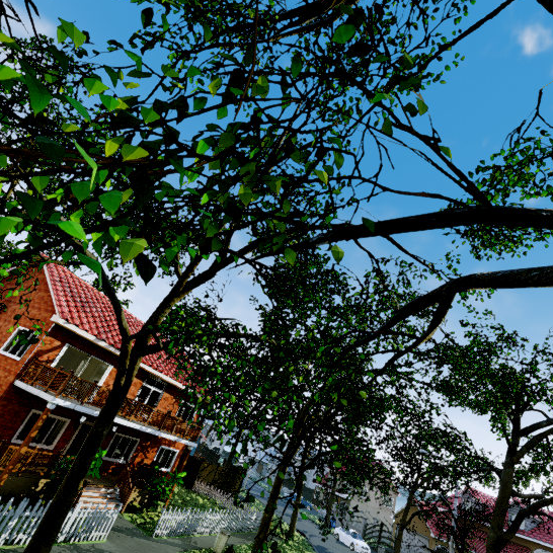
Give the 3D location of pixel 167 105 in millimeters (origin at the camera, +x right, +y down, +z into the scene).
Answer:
(-520, -820, 1615)

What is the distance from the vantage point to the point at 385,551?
32215mm

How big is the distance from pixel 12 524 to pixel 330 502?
3874 centimetres

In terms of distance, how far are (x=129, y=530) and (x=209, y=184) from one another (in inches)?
706

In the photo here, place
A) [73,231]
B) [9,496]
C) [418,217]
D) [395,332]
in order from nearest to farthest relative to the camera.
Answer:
[73,231] < [418,217] < [395,332] < [9,496]

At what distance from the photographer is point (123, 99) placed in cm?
170

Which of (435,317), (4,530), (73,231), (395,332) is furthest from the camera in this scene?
(4,530)

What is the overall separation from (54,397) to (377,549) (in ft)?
122

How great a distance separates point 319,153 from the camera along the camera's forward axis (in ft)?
8.16

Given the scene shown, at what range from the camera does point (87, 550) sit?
11.1 m

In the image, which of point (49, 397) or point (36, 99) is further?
point (49, 397)

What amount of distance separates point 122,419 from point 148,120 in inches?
673

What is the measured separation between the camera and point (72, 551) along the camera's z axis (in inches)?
420

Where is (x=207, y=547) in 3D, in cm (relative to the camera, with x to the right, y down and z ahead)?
(-337, 1334, 1567)

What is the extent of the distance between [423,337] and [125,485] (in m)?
19.5

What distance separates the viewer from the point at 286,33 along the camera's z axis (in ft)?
17.2

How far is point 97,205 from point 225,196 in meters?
0.61

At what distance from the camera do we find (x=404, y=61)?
66.2 inches

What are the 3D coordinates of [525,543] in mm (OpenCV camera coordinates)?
(24586, 26354, 30099)

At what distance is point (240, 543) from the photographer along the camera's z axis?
18.3 m

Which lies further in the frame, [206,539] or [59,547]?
[206,539]

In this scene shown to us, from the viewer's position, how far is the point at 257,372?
5072 millimetres

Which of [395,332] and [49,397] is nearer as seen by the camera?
[395,332]
